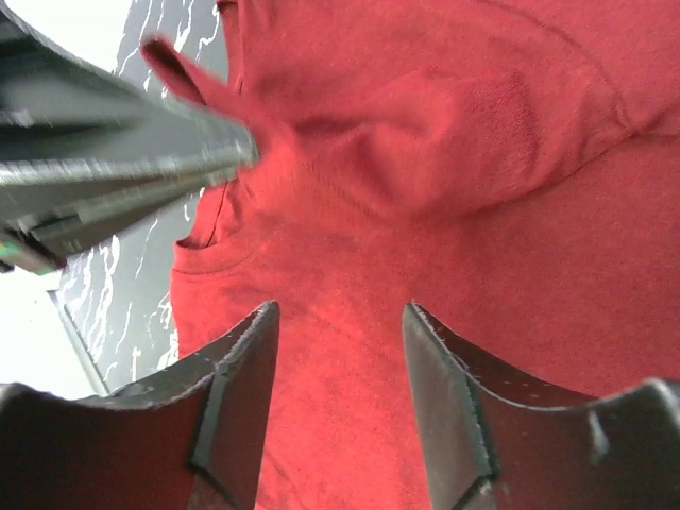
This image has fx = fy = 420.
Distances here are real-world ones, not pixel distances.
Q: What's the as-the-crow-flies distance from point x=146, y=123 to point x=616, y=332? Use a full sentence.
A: The distance from point x=146, y=123 to point x=616, y=332 is 6.7 inches.
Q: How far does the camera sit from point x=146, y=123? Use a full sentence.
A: The range from the camera to point x=146, y=123 is 5.4 inches.
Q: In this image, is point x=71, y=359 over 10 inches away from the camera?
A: yes
